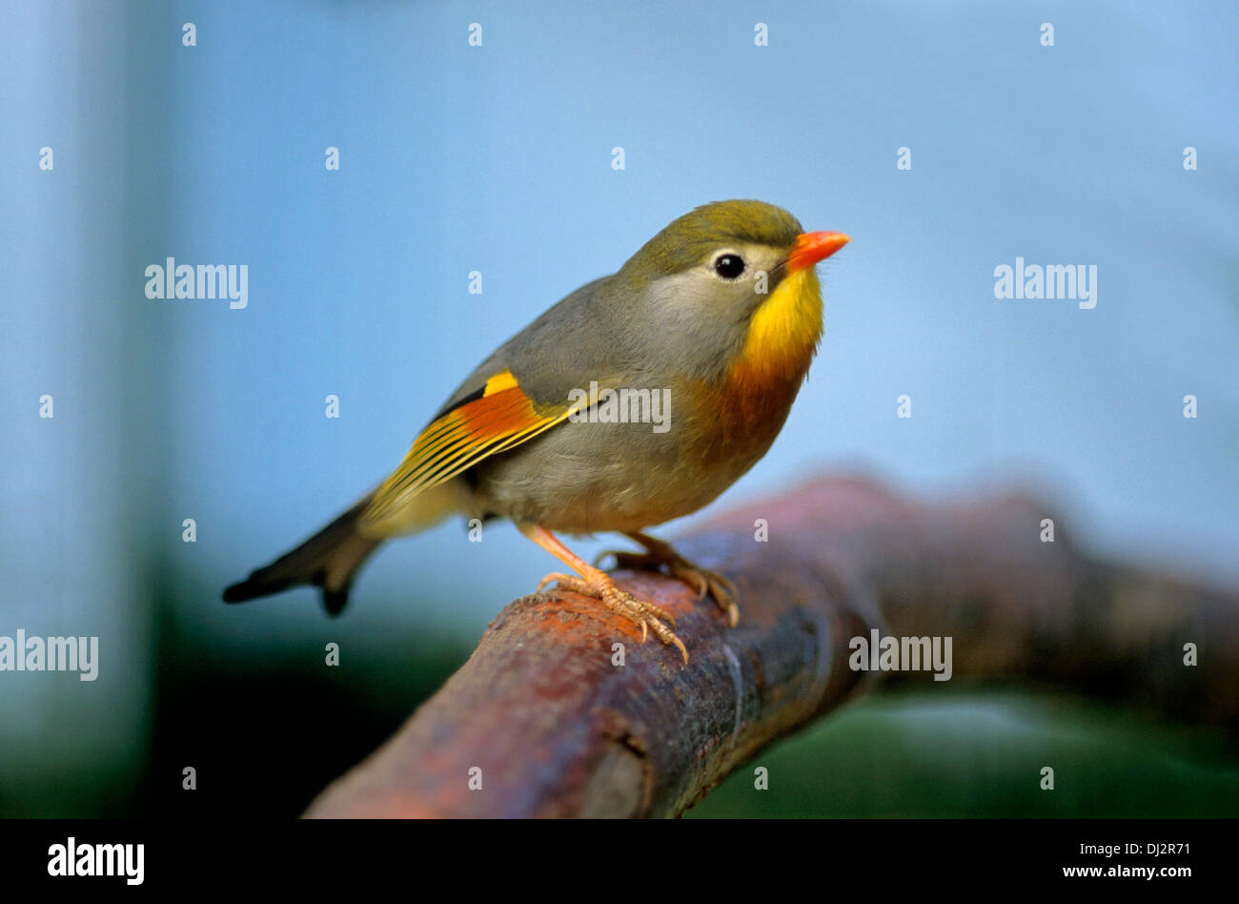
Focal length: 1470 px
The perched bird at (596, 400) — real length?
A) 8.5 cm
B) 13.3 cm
B) 13.3 cm
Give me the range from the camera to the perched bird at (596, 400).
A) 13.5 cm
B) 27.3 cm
B) 27.3 cm
